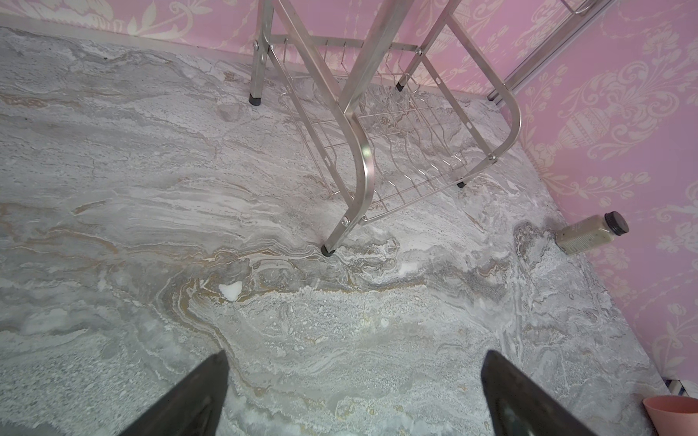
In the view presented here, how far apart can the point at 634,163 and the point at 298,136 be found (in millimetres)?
707

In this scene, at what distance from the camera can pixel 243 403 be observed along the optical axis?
0.235 metres

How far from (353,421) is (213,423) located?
0.224 metres

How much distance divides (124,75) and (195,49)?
0.336ft

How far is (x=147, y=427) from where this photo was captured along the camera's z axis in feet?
0.204

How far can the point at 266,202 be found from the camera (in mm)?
323

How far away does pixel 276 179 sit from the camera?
34.1cm

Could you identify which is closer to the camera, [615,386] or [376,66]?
[376,66]

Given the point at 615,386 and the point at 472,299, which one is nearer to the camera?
the point at 472,299

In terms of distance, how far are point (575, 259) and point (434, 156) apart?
1.266 feet

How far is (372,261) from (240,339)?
0.571 feet

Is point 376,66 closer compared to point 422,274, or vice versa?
point 376,66

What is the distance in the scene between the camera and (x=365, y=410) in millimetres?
272

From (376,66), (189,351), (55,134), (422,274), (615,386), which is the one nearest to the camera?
(376,66)

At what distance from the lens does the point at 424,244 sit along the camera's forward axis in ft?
1.313

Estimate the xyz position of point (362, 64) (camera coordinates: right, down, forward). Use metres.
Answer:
(0.010, -0.102, 0.186)

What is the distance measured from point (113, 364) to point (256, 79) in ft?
1.034

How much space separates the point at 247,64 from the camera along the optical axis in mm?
404

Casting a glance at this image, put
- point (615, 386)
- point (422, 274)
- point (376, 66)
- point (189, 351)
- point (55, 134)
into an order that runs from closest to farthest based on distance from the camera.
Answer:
point (376, 66) < point (189, 351) < point (55, 134) < point (422, 274) < point (615, 386)

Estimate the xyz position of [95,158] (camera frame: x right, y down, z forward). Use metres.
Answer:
(-0.253, -0.055, 0.267)

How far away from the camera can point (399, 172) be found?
0.444 meters

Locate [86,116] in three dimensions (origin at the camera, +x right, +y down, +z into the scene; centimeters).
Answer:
(-27.5, -10.0, 28.0)

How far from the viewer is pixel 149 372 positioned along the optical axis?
8.60 inches
